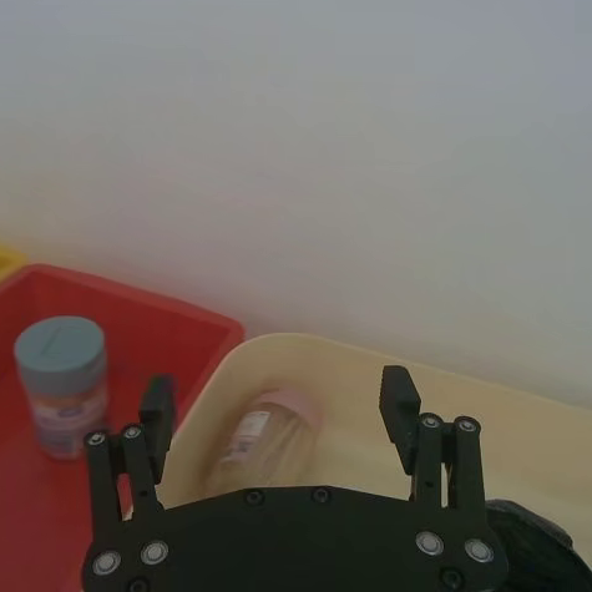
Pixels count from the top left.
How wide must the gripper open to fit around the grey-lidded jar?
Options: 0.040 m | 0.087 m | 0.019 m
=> 0.040 m
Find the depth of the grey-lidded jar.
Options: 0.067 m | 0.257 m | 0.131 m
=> 0.257 m
